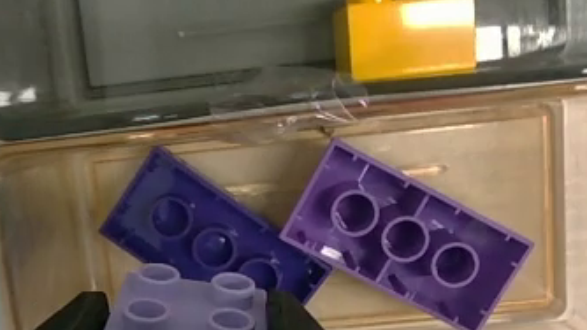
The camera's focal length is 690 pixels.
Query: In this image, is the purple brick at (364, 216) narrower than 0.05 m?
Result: yes
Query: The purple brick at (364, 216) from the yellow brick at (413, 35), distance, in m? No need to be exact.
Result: ~0.05 m
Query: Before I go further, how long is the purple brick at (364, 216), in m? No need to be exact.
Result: ~0.06 m
